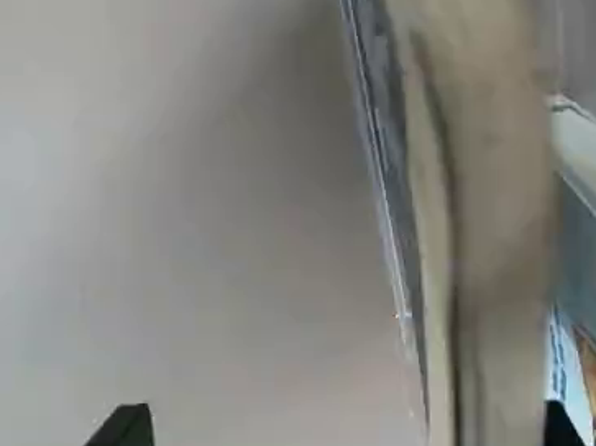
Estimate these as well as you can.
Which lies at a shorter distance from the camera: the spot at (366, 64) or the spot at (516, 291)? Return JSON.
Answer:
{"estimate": "spot at (516, 291)"}
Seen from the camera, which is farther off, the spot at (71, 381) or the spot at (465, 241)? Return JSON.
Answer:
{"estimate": "spot at (71, 381)"}
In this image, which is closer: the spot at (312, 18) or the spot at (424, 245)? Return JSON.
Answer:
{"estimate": "spot at (424, 245)"}
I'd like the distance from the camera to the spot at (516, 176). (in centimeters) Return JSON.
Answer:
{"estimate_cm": 10.8}
